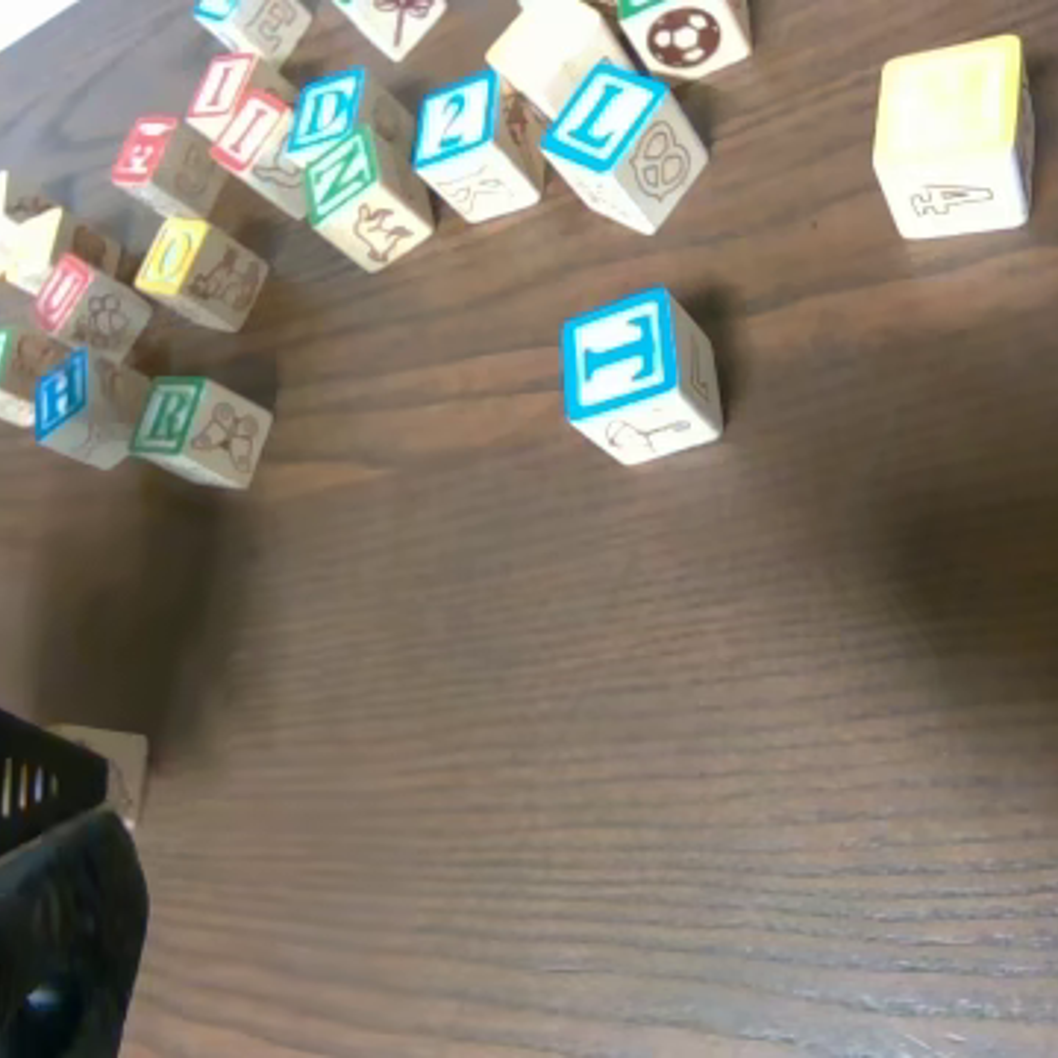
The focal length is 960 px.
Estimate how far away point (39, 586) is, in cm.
37.7
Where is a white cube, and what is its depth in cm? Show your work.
Position in the image: (477, 121)
Opposite edges: (454, 87), (506, 212)
Size in pixels = √((506 − 454)² + (212 − 87)²) = 135 px
Physical size ≈ 4.0 cm
Depth = focal length × physical size ÷ size in pixels = 960 × 4.0 ÷ 135 = 28.4 cm
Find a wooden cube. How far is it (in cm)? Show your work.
Position in the image: (953, 145)
Opposite edges: (875, 147), (1033, 129)
Size in pixels = √((1033 − 875)² + (147 − 129)²) = 159 px
Physical size ≈ 3.4 cm
Depth = focal length × physical size ÷ size in pixels = 960 × 3.4 ÷ 159 = 20.5 cm
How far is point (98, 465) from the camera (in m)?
0.38
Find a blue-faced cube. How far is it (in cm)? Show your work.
Position in the image: (636, 348)
Opposite edges: (615, 304), (662, 455)
Size in pixels = √((662 − 615)² + (455 − 304)²) = 158 px
Physical size ≈ 4.0 cm
Depth = focal length × physical size ÷ size in pixels = 960 × 4.0 ÷ 158 = 24.3 cm
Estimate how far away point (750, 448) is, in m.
0.24
